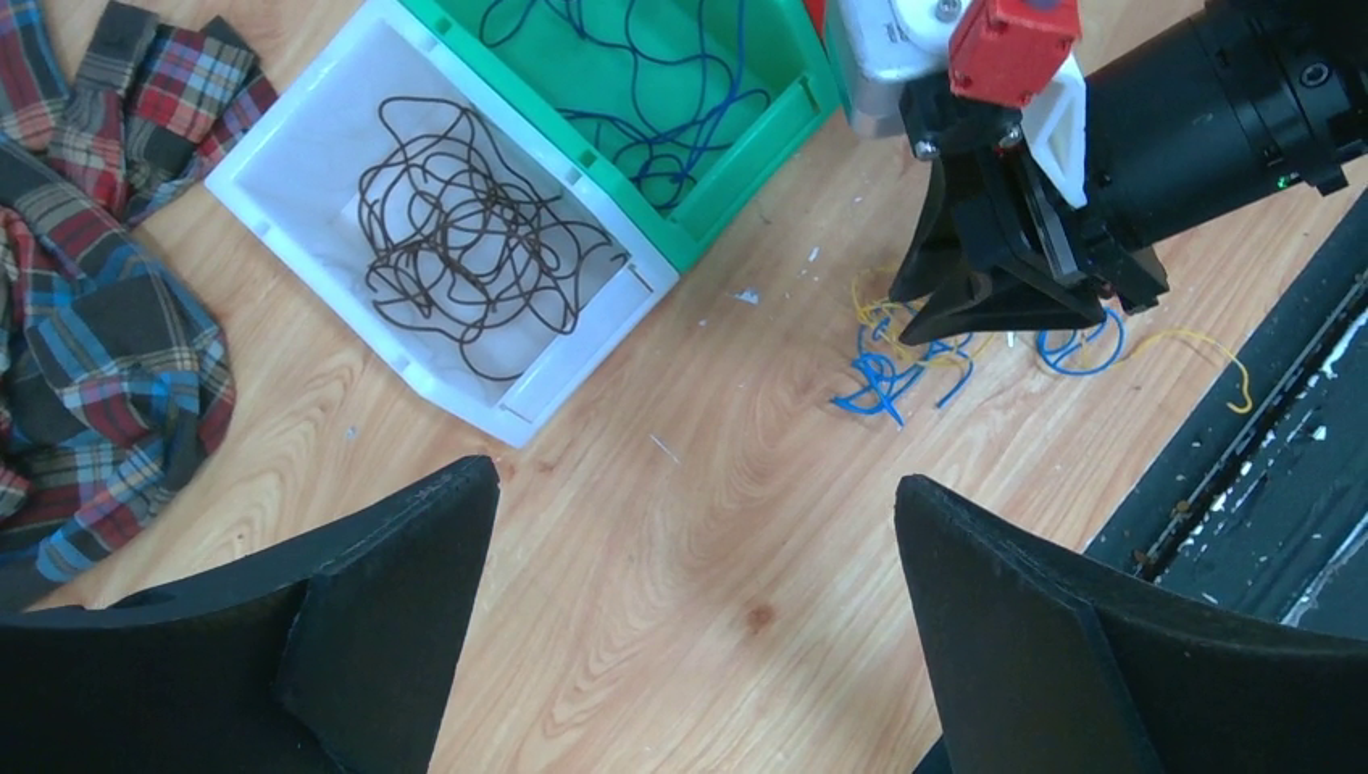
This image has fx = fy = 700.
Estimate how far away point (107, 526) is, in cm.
36.4
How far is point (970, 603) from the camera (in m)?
0.106
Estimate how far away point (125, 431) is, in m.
0.367
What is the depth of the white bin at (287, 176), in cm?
31.4
